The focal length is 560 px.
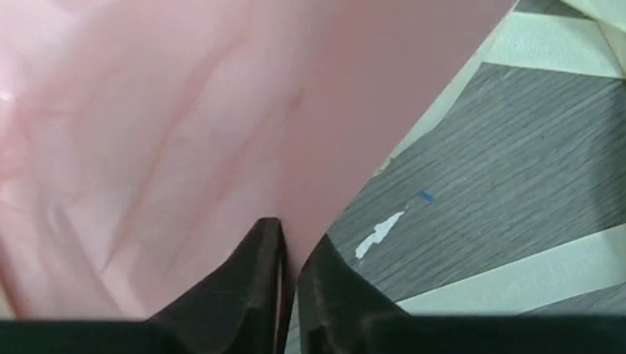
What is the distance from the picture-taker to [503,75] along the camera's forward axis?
242mm

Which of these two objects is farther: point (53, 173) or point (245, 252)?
point (53, 173)

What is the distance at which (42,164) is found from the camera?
241 millimetres

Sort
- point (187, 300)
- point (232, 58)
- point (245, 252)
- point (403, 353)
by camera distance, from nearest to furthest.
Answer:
point (403, 353), point (187, 300), point (245, 252), point (232, 58)

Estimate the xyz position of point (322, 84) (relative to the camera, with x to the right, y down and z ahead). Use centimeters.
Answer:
(0.4, -4.0, 23.9)

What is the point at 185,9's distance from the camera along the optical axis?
0.233m

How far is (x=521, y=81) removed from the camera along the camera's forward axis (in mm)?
242

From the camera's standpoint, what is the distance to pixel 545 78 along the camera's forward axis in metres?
0.242

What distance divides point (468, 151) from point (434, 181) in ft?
0.065

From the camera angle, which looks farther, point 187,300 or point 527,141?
point 527,141

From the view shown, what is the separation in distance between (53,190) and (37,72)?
0.052 m

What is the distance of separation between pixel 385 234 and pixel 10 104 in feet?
0.571

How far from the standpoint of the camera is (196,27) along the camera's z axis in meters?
0.234

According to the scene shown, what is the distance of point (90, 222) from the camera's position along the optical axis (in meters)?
0.244

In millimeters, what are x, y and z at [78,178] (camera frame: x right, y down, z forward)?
(-103, 1, 242)

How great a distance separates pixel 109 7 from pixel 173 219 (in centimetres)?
9.5

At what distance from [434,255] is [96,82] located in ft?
0.547

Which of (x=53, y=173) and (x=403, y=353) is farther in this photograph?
(x=53, y=173)

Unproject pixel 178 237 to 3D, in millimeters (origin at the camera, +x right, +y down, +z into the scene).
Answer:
(-59, 27, 245)

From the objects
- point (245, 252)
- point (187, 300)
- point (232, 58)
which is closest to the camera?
point (187, 300)

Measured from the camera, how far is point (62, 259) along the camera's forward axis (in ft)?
0.801

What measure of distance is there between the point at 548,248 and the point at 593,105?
6.5cm

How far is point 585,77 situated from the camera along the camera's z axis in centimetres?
24.2
